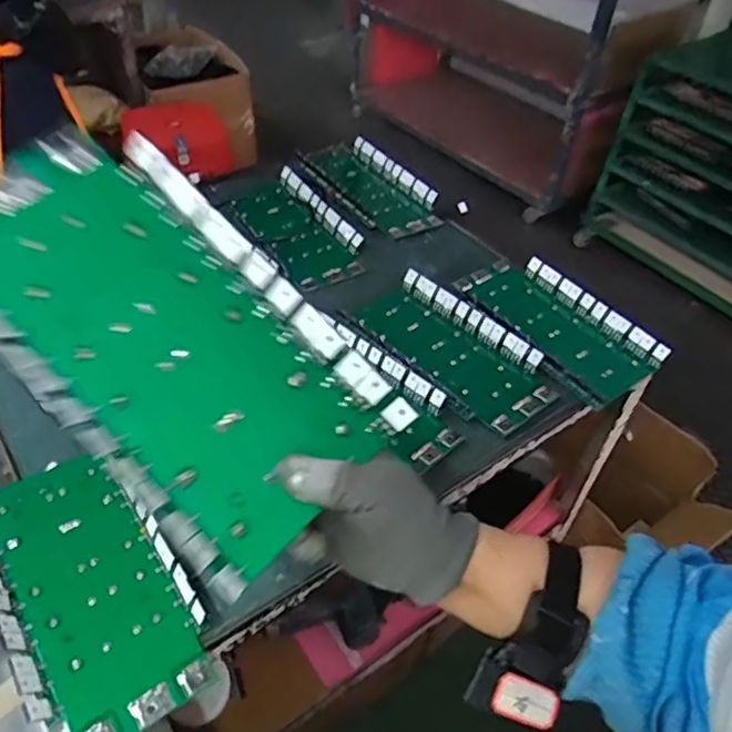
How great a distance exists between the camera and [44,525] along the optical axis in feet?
2.02

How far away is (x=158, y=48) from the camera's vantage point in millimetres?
2207

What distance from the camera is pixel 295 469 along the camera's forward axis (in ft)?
1.19

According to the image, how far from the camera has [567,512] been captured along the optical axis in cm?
114.9

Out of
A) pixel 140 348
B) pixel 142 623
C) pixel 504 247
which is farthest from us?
pixel 504 247

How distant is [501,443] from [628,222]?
1847 millimetres

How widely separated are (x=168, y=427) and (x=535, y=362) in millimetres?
564

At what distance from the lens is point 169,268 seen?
1.297 feet

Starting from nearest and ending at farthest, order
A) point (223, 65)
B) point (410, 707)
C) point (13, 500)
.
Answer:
point (13, 500)
point (410, 707)
point (223, 65)

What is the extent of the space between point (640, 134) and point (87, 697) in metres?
2.18

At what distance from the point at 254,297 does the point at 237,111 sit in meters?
1.83

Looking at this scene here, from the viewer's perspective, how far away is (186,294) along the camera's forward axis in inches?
15.47

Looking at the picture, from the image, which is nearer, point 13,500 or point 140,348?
point 140,348

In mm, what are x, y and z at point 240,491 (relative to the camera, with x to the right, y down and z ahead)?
(-75, 75, 370)

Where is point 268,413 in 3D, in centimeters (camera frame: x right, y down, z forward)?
(-6.0, 2.9, 38.6)

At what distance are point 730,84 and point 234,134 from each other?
1.54 metres

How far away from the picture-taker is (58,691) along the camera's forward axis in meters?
0.52

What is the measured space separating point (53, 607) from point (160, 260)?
0.36 m

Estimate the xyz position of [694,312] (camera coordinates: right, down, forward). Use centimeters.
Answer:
(114.1, -18.7, 216.9)

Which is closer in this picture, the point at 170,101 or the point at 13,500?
the point at 13,500

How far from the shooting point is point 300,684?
911 millimetres

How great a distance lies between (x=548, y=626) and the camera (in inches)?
14.59

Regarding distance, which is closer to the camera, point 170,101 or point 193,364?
point 193,364
